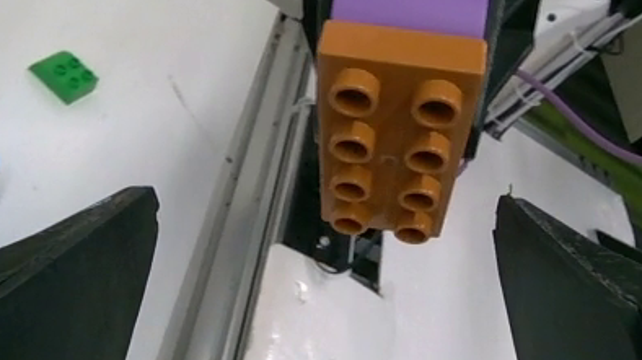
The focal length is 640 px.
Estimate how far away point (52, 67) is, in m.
0.55
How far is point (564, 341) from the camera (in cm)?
10.2
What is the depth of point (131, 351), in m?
0.47
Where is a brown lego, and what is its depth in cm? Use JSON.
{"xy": [400, 90], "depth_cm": 12.5}
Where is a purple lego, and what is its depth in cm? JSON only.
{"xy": [442, 0], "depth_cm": 13.4}
